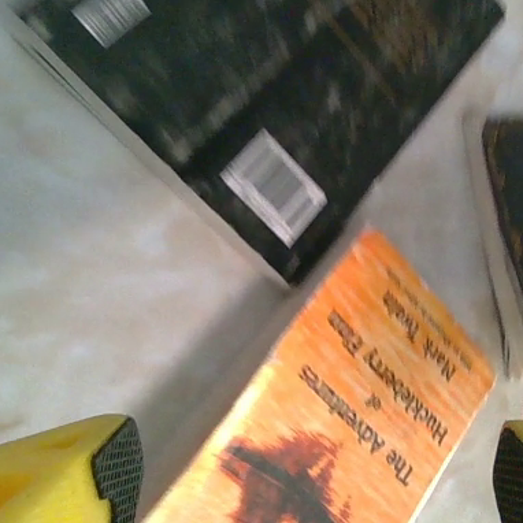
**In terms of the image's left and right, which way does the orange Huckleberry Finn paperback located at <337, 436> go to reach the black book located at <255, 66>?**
left

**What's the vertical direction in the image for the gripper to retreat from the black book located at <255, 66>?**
down

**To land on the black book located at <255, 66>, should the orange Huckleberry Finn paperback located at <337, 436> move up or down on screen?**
up

